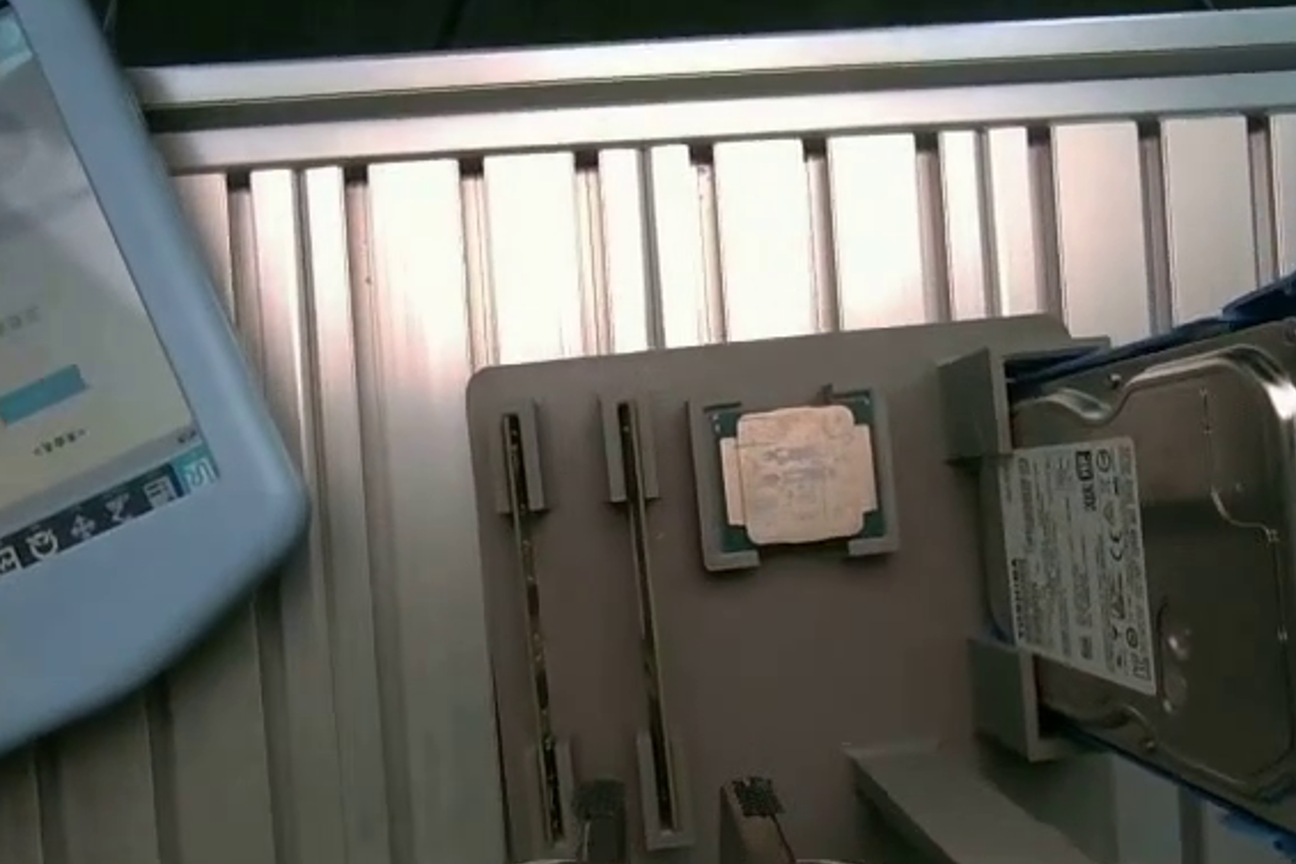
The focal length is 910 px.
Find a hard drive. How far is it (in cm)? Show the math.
Pixel: (1168, 505)
Edges: (1169, 345), (1178, 778)
Span in the image = sqrt((1178 - 1169)**2 + (778 - 345)**2) = 433 px
Real span ~ 10.1 cm
Depth = focal length * real span / span in the image = 910 * 10.1 / 433 = 21.2 cm
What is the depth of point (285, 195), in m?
0.308
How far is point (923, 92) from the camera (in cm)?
31.5
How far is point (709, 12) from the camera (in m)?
1.088
